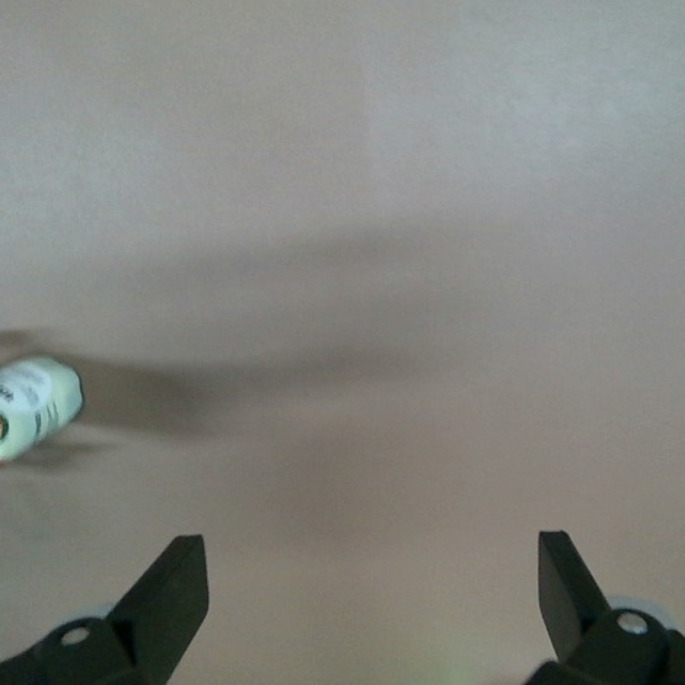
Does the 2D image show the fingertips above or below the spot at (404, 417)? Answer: Below.
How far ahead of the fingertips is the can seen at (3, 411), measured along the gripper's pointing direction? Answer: Approx. 0.301 meters.
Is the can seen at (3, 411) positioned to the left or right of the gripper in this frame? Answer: Left.
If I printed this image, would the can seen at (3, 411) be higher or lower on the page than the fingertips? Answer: Higher.
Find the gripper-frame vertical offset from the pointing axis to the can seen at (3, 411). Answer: 0.037 meters down.
